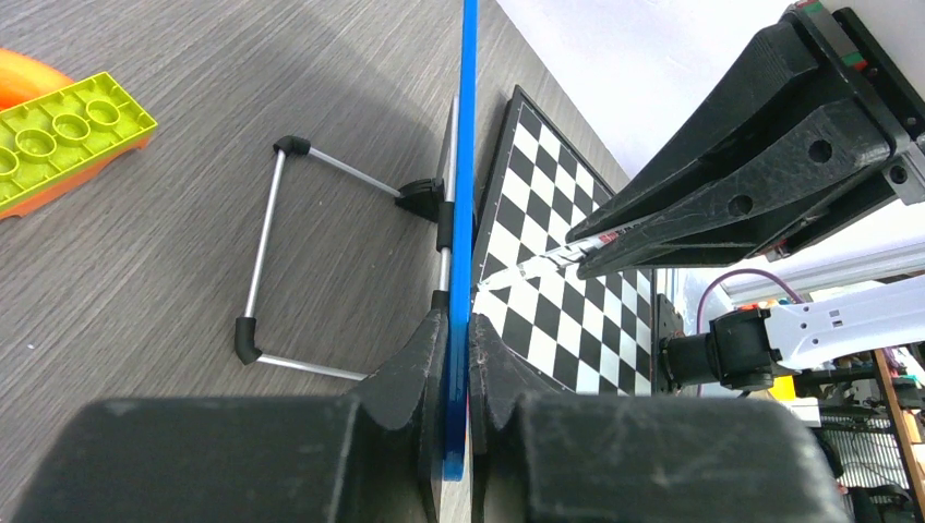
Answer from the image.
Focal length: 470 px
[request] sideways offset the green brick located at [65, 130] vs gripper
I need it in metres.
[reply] Left 0.178 m
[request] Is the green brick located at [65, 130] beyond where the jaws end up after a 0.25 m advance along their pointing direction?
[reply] No
